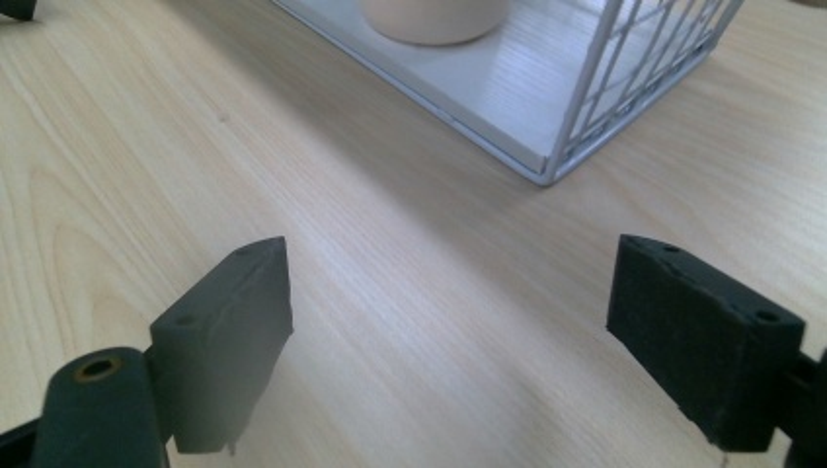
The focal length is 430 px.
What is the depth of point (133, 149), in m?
0.195
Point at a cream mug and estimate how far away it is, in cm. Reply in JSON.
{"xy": [420, 22], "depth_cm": 20.5}
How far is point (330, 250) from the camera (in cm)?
16.2
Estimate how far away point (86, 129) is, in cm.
20.2
